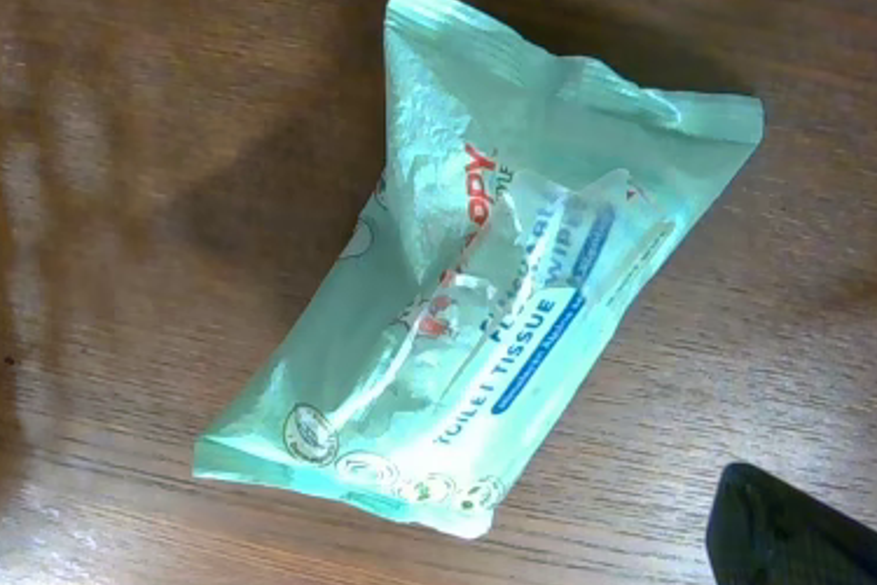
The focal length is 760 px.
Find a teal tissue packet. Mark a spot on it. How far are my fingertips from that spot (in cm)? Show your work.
Where the fingertips would meet: pixel (333, 511), depth ≈ 9.5 cm
Teal tissue packet: pixel (560, 169), depth ≈ 14.5 cm
Forward = object depth - fingertip depth = 14.5 - 9.5 = 5.0 cm
Right of the fingertips ≈ 4.3 cm
Down from the fingertips ≈ -4.8 cm
Total distance = √(forward² + right² + down²) = √(5.0² + 4.3² + (-4.8)²) = 8.2 cm
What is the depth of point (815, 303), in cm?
18.1
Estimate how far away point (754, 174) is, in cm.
17.1
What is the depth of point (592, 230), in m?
0.144
